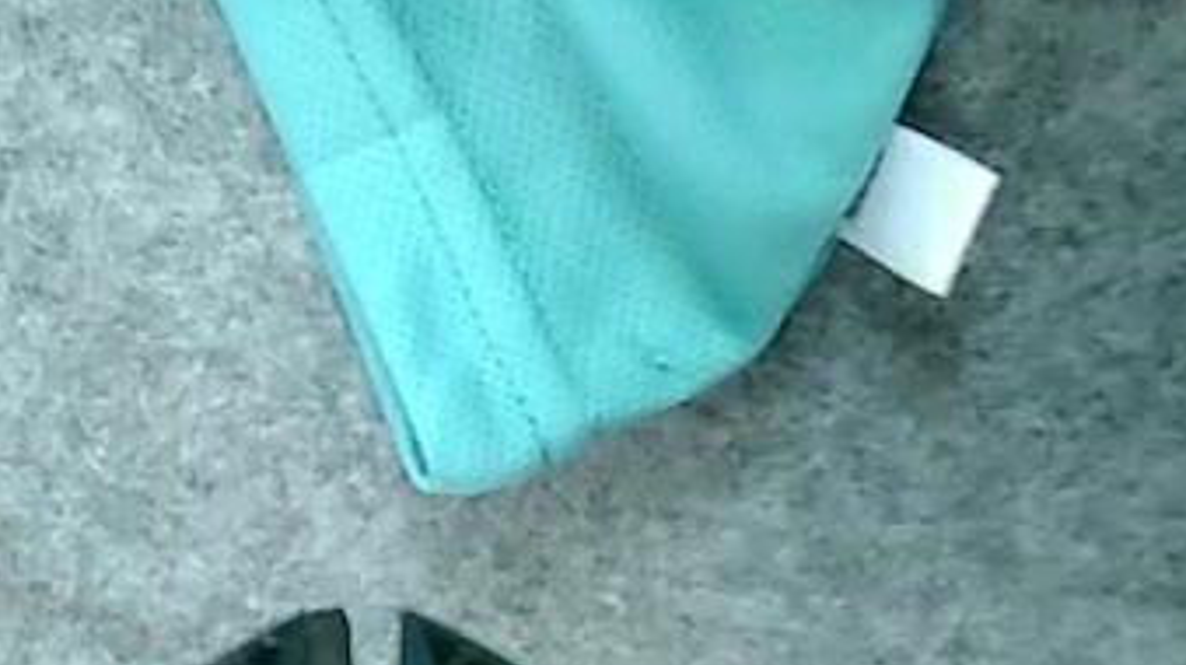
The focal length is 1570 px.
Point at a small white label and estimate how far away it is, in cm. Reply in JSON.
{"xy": [921, 211], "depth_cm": 16.0}
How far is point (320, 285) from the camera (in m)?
0.185
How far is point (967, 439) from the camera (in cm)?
17.7
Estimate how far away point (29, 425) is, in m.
0.195
